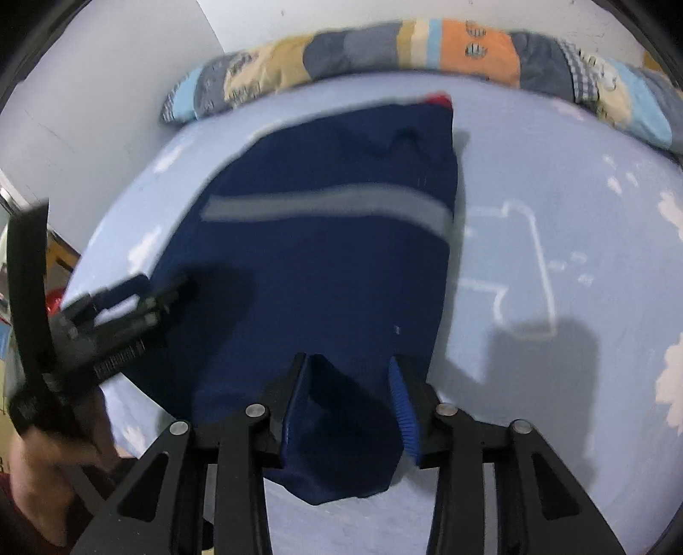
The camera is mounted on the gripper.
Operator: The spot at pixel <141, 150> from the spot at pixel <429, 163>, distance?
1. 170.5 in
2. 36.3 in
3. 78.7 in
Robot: 2
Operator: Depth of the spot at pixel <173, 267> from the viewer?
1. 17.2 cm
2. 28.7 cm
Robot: 1
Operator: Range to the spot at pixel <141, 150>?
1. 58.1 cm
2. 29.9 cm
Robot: 1
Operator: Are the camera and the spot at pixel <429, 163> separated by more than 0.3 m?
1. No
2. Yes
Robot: 1
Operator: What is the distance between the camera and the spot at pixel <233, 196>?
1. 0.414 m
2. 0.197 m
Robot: 2
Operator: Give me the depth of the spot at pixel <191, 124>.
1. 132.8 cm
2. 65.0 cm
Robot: 2
